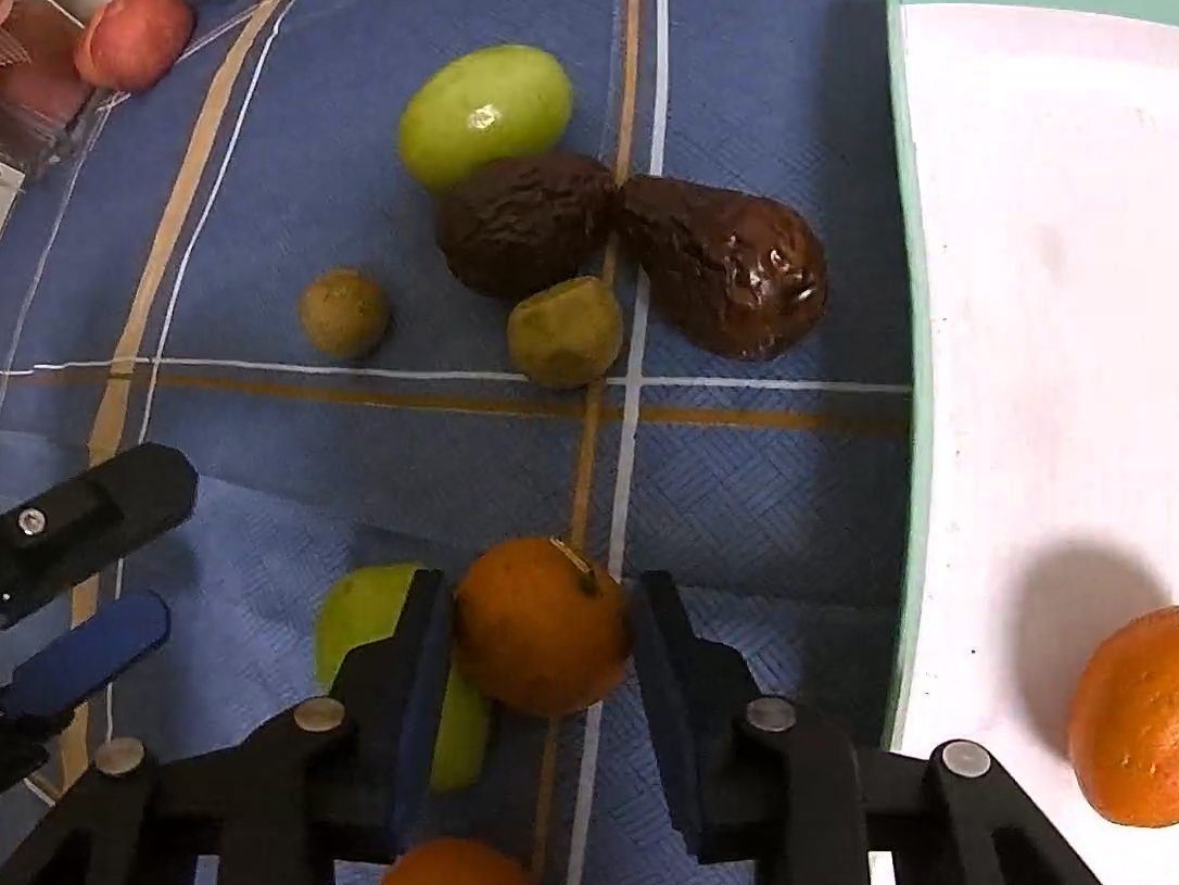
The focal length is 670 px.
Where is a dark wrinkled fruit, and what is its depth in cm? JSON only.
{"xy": [523, 222], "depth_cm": 14.7}
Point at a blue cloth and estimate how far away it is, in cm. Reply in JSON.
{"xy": [756, 497], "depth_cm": 13.0}
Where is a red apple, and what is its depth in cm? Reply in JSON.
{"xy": [136, 36], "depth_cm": 32.1}
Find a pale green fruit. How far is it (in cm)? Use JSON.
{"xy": [485, 112], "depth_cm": 15.6}
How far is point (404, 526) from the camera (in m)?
0.167
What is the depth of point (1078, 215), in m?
0.107
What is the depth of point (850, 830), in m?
0.054
